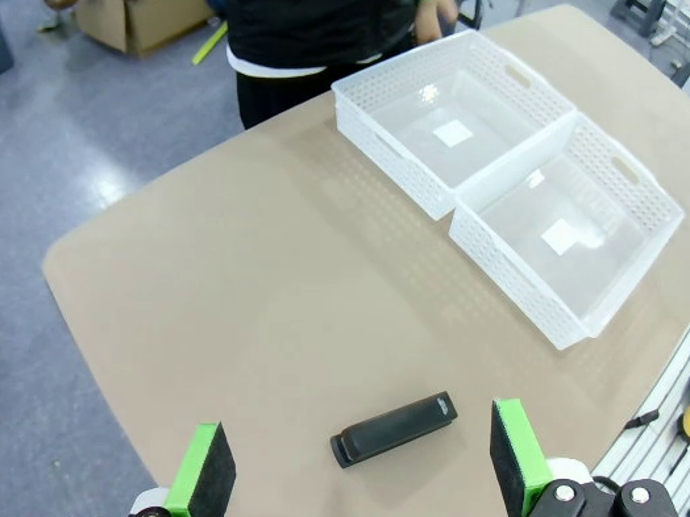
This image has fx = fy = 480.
Given the spot at [88, 262] and the spot at [562, 104], the farther one from the lens is the spot at [562, 104].
The spot at [424, 412] lies at roughly 421 mm from the camera.
Looking through the camera, the spot at [154, 104] is about 1929 mm away.
The spot at [587, 376] has a depth from the camera of 494 mm.
The image puts the spot at [594, 279] at a depth of 559 mm.
The real-world distance between the spot at [587, 376] and the spot at [424, 412] is approximately 221 mm.
Looking through the camera, the spot at [260, 11] is about 684 mm away.
